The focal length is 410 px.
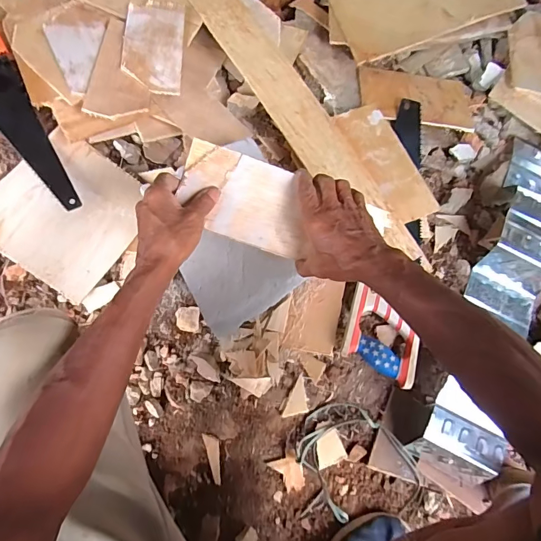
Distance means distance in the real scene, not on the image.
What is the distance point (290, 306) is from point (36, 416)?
0.416 metres

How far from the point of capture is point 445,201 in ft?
2.468

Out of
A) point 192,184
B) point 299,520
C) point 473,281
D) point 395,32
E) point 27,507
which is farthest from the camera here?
point 395,32

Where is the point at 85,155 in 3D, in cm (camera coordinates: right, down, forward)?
(-31.6, -19.7, 70.3)

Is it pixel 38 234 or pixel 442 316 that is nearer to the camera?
pixel 442 316

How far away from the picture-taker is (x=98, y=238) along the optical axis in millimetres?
689

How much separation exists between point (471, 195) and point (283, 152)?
0.351 metres

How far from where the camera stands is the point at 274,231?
1.687 feet

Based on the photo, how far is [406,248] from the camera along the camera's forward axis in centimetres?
68.3

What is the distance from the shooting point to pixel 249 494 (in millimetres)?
619

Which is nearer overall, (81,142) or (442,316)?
(442,316)

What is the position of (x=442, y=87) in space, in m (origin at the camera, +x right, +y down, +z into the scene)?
(0.351, -0.373, 0.838)

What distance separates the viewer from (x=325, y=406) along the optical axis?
0.663m

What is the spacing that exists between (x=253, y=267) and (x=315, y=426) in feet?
0.907

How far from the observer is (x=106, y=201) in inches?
27.85

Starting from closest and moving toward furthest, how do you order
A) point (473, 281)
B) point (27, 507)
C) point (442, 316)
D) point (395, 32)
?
point (27, 507), point (442, 316), point (473, 281), point (395, 32)

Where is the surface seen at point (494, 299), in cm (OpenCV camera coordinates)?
(37.8, 4.9, 69.4)

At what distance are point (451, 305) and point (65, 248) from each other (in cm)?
59.1

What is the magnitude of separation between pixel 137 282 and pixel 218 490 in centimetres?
39.9

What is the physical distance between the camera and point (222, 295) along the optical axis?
57.9 centimetres

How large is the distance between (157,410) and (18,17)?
0.705 metres

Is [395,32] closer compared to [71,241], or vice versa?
[71,241]

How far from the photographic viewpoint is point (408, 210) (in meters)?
0.707
